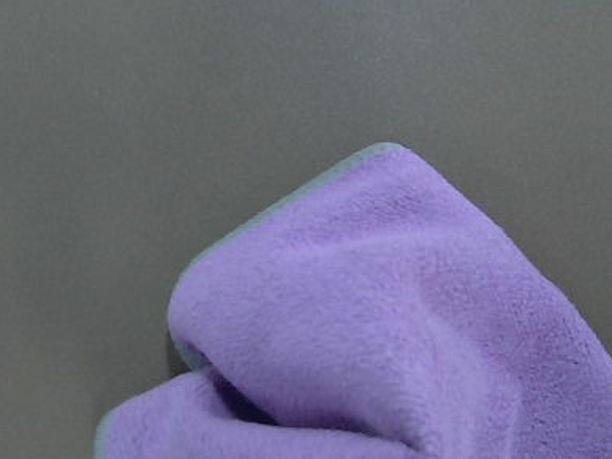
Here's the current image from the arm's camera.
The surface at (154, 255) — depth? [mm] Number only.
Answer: 255
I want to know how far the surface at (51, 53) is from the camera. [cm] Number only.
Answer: 27.0
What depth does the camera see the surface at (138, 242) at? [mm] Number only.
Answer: 256
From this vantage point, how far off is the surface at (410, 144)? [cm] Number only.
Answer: 26.4
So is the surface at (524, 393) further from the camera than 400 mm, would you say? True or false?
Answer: False.
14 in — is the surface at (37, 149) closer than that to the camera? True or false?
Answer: True.
